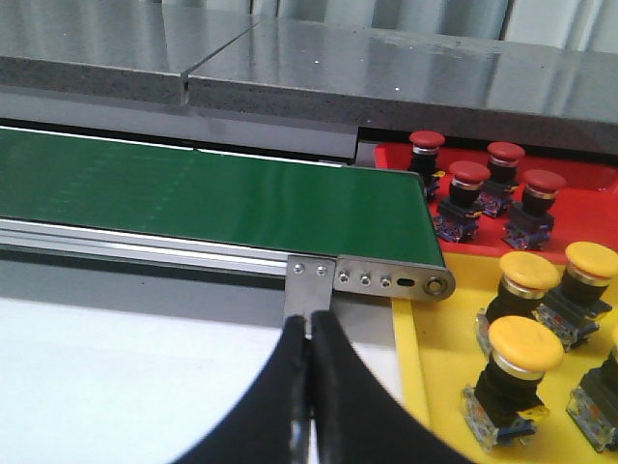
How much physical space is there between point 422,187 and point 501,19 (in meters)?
0.896

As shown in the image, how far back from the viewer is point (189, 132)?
64.7cm

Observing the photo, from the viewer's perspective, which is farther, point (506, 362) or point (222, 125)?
point (222, 125)

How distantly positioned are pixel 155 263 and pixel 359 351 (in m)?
0.160

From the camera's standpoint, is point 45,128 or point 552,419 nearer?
point 552,419

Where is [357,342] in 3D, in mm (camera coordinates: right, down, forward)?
(34, 89, 350)

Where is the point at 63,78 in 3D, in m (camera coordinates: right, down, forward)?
(-0.320, -0.184, 0.614)

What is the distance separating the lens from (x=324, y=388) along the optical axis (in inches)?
3.24

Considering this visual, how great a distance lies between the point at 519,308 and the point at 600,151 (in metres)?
0.365

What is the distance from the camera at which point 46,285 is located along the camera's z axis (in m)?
0.378

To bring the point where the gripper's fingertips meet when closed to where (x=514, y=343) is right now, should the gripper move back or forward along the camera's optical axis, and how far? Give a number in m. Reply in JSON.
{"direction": "forward", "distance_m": 0.131}

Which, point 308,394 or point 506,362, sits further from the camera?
point 506,362

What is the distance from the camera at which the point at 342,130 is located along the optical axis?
617 millimetres

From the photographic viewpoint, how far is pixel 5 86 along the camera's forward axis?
63.2cm

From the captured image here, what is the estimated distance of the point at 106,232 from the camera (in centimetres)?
32.8

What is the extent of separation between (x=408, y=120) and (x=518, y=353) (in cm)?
39.3

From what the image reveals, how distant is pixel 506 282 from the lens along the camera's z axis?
316 mm

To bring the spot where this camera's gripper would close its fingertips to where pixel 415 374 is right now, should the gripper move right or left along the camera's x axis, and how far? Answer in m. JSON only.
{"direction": "right", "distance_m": 0.064}

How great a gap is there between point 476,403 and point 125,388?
0.217 m

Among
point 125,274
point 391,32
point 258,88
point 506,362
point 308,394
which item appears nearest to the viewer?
point 308,394

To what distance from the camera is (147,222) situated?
1.112ft

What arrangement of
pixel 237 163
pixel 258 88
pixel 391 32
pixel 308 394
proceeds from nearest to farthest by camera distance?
pixel 308 394 < pixel 237 163 < pixel 258 88 < pixel 391 32

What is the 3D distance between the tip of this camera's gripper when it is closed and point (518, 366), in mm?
170

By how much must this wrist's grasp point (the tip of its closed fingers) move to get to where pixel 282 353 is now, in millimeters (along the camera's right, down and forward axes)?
(-7, -6, -24)

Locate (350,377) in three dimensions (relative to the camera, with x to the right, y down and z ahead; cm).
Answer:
(0.7, 2.7, 8.4)

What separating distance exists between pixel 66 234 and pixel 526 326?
0.988 ft

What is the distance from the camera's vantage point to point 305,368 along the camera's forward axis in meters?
0.088
